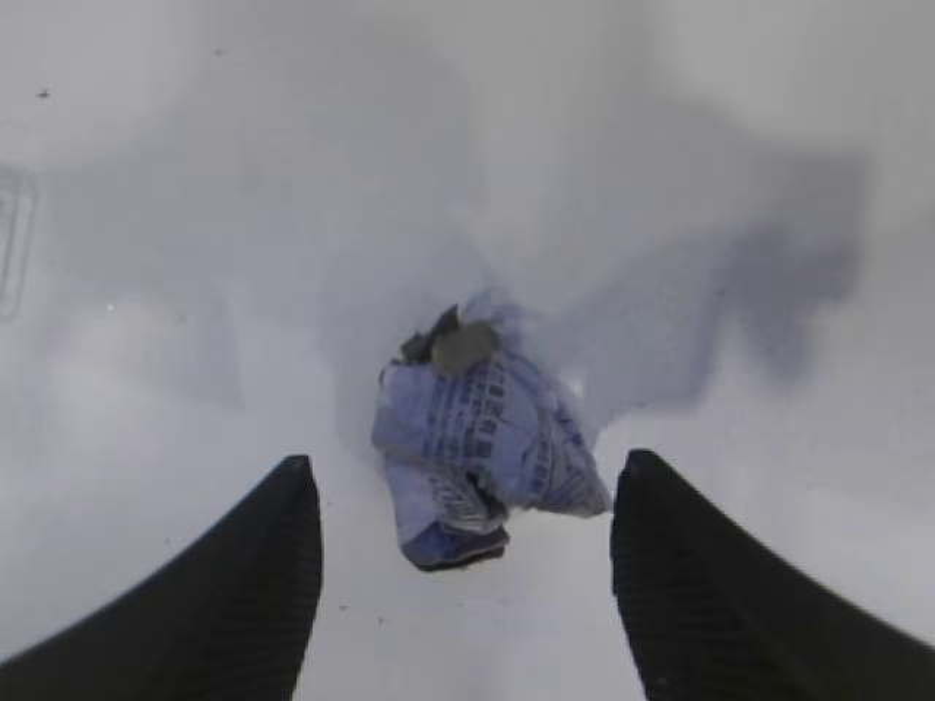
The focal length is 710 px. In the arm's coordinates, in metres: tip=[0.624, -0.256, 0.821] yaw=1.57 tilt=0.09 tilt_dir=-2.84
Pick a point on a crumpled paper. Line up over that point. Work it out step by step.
Crumpled paper: at (484, 440)
Spot straight below the gripper: (463, 470)
Offset right in the image ≈ 0.004 m
Offset up in the image ≈ 0.005 m
Image right, in the arm's axes = (cos(yaw), sin(yaw)) = (cos(1.57), sin(1.57)) = (0.001, 1.000)
Image up, in the arm's axes = (-sin(yaw), cos(yaw)) = (-1.000, 0.001)
Move = offset right × image right + offset up × image up = 0.004 × (0.001, 1.000) + 0.005 × (-1.000, 0.001) = (-0.005, 0.004) m
Goal = tip + move = (0.624, -0.256) + (-0.005, 0.004) = (0.619, -0.252) m
Distance to move = √((-0.005)² + 0.004²) = 0.006 m
Lined up before moving (within 0.02 m)? 0.006 < 0.02, so yes
